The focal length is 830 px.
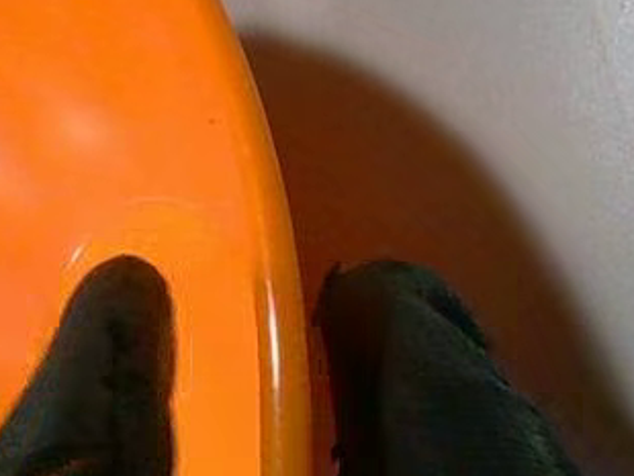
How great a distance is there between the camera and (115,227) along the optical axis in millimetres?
185

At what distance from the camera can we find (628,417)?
108mm

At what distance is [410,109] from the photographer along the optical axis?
14.1cm

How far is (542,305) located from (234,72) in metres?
0.056

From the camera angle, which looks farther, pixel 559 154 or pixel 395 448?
pixel 559 154

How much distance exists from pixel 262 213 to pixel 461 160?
0.058 meters

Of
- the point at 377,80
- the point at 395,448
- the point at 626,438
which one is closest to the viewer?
the point at 395,448

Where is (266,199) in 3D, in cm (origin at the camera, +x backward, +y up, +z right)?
(-8.1, 0.4, -0.5)

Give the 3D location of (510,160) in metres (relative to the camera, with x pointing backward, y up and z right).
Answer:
(-0.125, 0.011, 0.027)

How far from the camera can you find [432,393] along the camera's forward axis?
7.3cm

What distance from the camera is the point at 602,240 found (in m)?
0.113

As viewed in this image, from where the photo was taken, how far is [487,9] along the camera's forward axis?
131mm

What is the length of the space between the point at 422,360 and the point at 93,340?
32 mm

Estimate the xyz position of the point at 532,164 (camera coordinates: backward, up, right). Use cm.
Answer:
(-12.2, 1.1, 3.0)

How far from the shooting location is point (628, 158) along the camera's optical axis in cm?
11.2

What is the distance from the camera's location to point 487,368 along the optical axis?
0.079 m

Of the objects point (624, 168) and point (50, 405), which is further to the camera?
point (624, 168)

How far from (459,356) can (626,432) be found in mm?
41

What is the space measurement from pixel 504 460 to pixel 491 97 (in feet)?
0.236

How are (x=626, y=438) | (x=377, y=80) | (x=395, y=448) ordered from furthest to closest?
(x=377, y=80)
(x=626, y=438)
(x=395, y=448)

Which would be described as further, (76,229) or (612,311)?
(76,229)

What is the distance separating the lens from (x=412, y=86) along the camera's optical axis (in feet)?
0.461

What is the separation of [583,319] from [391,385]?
47mm
